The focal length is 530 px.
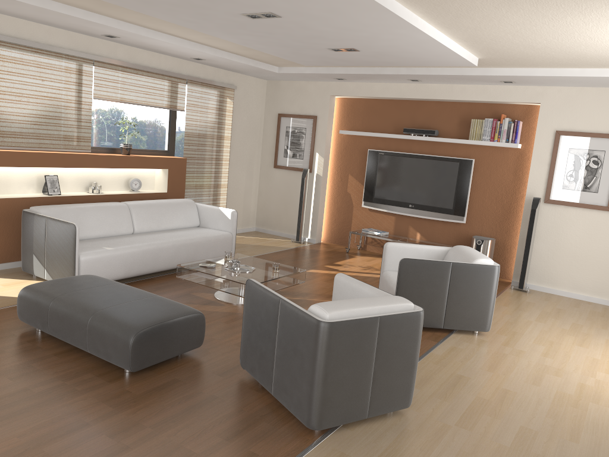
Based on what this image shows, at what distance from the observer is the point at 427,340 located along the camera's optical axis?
4.50 metres

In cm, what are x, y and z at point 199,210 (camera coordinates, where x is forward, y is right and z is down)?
(683, -136, -23)

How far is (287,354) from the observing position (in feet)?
9.83

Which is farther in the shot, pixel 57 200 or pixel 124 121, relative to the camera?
pixel 124 121

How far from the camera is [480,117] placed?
23.3ft

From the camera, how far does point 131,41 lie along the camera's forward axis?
238 inches

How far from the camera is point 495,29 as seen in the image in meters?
4.22

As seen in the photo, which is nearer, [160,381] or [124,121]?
[160,381]

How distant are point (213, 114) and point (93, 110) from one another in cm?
184

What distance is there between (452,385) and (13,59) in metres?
5.05

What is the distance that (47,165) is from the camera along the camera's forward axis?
18.5 ft

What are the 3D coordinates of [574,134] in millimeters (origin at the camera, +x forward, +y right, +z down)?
(6279, 3211, -1122)

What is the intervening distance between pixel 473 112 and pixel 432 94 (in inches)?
23.7

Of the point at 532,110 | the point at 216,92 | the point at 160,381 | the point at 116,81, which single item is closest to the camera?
the point at 160,381

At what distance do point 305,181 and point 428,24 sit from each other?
13.6 feet

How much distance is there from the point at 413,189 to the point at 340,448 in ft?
17.5

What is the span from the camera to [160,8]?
4.23m

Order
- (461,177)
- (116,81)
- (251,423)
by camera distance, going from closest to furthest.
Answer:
(251,423), (116,81), (461,177)

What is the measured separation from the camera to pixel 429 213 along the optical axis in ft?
24.7

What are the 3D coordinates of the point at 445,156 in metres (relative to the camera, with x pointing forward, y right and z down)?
(7.42, 1.98, -1.02)

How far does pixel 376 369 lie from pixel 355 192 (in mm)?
5456

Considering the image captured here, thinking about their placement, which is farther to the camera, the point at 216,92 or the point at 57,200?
the point at 216,92

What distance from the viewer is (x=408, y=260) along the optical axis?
4.58m
